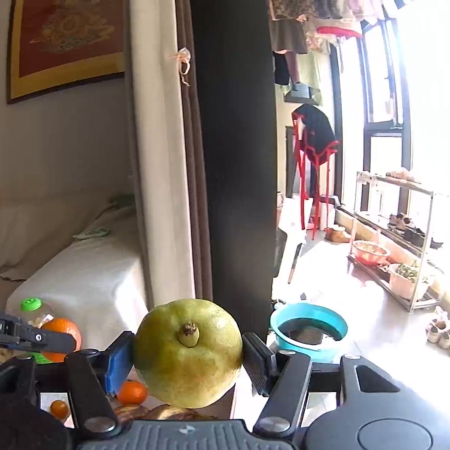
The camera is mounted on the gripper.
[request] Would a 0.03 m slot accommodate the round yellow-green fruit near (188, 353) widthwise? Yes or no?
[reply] No.
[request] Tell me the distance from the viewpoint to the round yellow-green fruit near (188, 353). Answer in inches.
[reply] 4.3 in.
